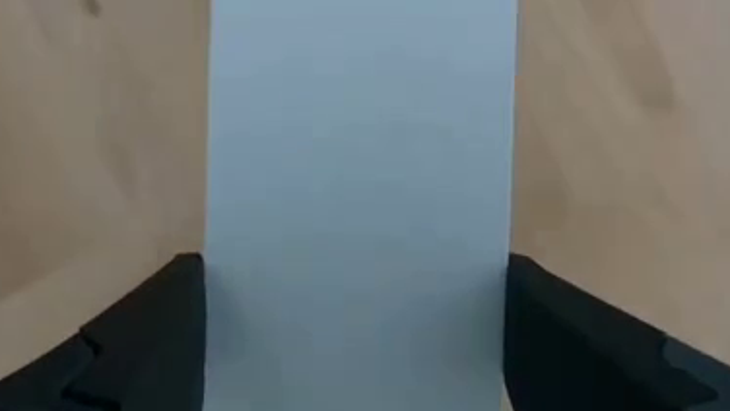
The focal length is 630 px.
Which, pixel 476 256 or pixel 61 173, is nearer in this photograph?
pixel 476 256

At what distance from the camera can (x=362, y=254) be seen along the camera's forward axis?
0.322ft

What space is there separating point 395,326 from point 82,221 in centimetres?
10.5

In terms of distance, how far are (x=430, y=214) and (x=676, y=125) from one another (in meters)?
0.112

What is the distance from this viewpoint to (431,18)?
98 mm

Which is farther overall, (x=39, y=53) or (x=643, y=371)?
(x=39, y=53)

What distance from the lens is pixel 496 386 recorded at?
10.2cm

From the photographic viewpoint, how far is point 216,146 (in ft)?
0.317

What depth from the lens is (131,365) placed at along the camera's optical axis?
0.216ft

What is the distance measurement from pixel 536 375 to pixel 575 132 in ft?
0.336

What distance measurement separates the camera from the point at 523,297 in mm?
93

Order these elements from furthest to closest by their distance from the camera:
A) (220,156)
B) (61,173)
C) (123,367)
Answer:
(61,173)
(220,156)
(123,367)

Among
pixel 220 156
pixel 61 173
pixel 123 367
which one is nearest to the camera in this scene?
pixel 123 367

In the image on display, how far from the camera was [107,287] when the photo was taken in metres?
0.163

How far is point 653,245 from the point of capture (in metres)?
0.177

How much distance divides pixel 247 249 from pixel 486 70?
1.83 inches

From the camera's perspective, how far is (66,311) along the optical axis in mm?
162

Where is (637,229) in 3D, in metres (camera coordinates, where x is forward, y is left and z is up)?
(0.177, -0.072, -0.006)

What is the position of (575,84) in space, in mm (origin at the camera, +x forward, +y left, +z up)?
(178, -57, 33)

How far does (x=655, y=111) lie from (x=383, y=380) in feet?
0.399

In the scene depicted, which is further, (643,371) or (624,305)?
(624,305)

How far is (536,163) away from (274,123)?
0.099 m

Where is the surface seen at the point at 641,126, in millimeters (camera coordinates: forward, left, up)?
(179, -74, 21)
